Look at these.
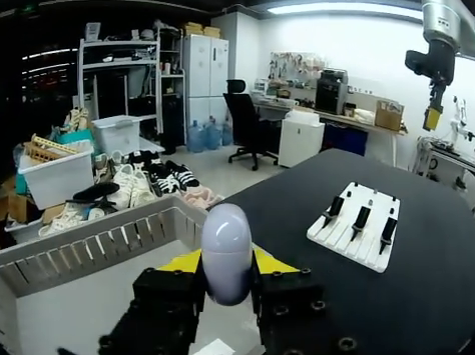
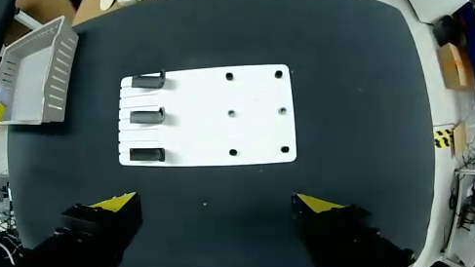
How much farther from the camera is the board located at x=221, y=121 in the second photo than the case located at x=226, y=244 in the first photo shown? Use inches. 9.1 in.
